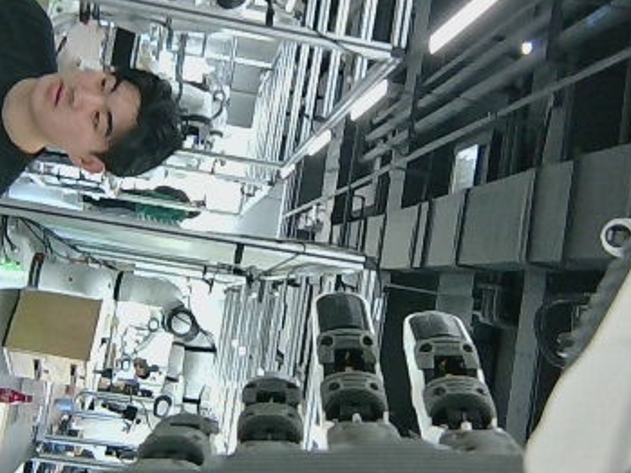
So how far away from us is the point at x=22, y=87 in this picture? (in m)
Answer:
Relative to the camera, the point at x=22, y=87 sits at a depth of 1.444 m.
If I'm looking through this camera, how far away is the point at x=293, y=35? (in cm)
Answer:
In camera coordinates, the point at x=293, y=35 has a depth of 239.9 cm.
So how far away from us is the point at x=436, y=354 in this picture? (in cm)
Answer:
The range from the camera to the point at x=436, y=354 is 25.4 cm.
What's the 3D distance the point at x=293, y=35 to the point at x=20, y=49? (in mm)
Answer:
A straight line from the point at x=293, y=35 to the point at x=20, y=49 would be 1064 mm long.
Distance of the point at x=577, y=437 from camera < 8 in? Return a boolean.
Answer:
true
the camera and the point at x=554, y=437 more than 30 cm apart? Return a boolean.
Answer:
false
